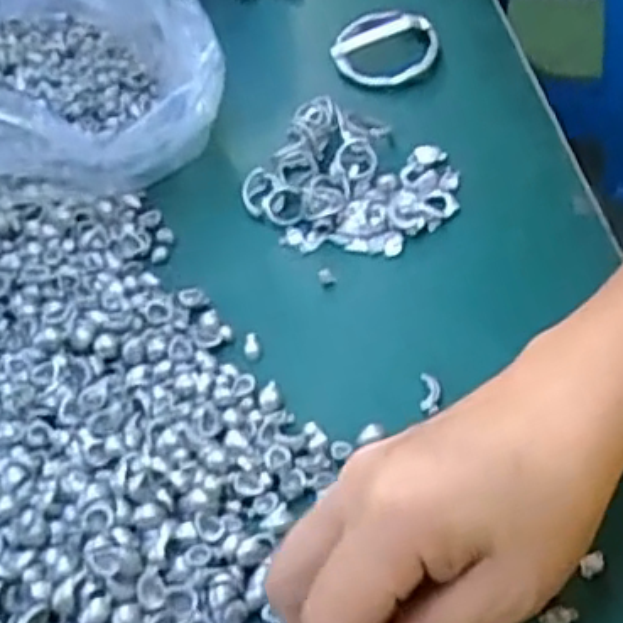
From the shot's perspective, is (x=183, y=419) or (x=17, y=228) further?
(x=17, y=228)

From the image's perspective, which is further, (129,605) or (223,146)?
(223,146)

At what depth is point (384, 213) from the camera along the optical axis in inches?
17.72

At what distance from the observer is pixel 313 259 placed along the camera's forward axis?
447 millimetres

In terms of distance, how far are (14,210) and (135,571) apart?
0.204m

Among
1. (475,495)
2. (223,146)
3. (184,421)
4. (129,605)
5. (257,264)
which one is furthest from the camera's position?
(223,146)

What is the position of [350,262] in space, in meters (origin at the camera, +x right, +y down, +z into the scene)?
(0.019, -0.023, 0.442)

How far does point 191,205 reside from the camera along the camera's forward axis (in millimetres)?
493

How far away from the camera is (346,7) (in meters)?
0.555

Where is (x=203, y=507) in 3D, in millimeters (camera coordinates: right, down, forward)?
(-40, 73, 360)

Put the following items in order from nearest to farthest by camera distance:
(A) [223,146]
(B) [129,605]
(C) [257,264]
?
(B) [129,605] → (C) [257,264] → (A) [223,146]

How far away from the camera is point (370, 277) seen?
43.8 cm

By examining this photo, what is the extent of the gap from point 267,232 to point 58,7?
19.0cm

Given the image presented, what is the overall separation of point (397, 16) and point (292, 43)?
0.205 ft

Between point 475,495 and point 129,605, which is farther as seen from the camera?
point 129,605

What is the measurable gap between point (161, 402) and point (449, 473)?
0.552ft

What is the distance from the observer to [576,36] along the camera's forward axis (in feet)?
4.588

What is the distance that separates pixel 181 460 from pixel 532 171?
219mm

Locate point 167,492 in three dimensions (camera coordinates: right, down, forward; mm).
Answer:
(-53, 68, 365)

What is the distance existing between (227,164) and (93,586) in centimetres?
24.0

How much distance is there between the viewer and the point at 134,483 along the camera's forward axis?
1.202 feet

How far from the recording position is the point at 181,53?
1.695ft

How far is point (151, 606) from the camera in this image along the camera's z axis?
33.9 cm
